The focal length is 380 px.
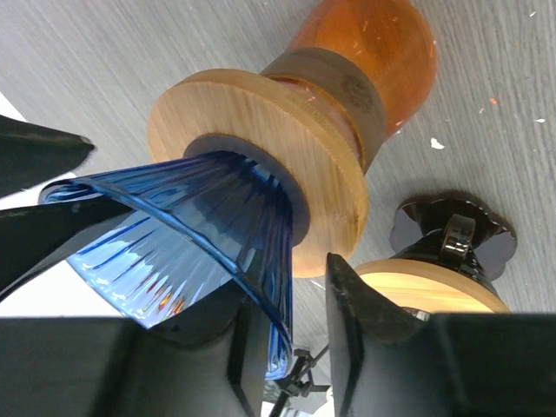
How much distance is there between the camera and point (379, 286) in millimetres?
230

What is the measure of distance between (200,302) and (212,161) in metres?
0.058

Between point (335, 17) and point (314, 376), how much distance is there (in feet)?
1.756

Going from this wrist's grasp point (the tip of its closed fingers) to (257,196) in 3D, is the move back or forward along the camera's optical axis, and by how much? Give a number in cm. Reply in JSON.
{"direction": "back", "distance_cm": 2.2}

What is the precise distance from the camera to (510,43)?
19.2 cm

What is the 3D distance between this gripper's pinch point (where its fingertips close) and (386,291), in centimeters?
10.6

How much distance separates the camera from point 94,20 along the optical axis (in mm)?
338

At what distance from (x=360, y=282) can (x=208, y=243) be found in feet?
0.141

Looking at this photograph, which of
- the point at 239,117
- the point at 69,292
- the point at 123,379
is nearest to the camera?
the point at 123,379

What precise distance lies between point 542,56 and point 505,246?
5.28 inches

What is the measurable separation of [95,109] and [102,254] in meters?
0.335

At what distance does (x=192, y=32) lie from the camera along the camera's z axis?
293 millimetres

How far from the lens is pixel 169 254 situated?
0.165 m

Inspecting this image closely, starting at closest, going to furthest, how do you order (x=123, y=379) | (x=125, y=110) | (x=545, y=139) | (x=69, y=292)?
(x=123, y=379), (x=545, y=139), (x=125, y=110), (x=69, y=292)

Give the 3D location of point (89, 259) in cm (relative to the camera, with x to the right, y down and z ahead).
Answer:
(-7.2, 1.9, 14.8)

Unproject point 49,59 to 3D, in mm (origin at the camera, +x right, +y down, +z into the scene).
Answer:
(-240, -156, 410)

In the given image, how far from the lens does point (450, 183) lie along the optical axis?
26.6 cm

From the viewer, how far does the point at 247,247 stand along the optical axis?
0.101m

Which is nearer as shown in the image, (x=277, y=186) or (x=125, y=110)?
(x=277, y=186)

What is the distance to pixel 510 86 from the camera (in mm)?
205

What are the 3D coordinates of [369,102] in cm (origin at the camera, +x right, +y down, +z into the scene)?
(4.0, -4.6, 16.1)

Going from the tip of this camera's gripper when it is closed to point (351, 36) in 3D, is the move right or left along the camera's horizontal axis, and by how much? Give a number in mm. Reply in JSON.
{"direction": "right", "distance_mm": 28}

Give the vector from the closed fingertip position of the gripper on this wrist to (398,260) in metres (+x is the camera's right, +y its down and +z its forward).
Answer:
(0.064, 0.012, 0.072)

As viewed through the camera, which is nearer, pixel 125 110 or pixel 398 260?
pixel 398 260

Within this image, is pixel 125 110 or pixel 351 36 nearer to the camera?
pixel 351 36

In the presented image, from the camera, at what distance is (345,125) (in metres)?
0.141

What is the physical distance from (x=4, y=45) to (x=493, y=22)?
489 mm
